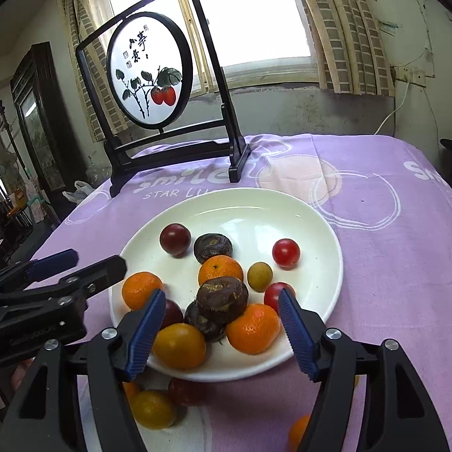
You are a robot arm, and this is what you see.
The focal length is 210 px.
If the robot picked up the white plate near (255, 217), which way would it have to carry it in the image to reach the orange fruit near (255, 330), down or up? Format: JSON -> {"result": "down"}
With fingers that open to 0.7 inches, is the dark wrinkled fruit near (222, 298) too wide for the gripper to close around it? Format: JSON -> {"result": true}
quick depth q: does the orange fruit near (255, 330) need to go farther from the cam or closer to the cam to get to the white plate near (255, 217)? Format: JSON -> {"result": "farther"}
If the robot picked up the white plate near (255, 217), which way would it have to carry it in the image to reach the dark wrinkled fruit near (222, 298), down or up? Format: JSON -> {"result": "down"}
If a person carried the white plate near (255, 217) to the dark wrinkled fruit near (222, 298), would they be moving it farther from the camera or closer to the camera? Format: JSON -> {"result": "closer"}
